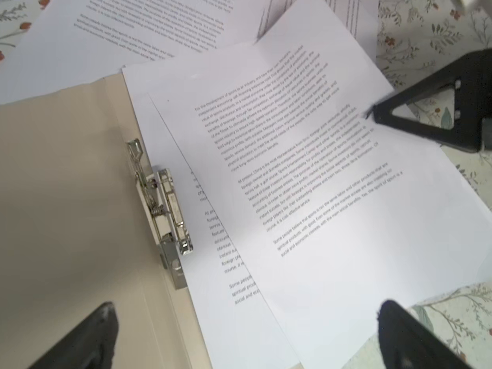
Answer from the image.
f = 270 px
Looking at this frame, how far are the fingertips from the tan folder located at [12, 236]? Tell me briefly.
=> Estimated at 23.1 cm.
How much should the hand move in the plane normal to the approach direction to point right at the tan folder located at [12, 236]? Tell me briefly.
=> Shift 19.3 cm to the left and 6.0 cm down.
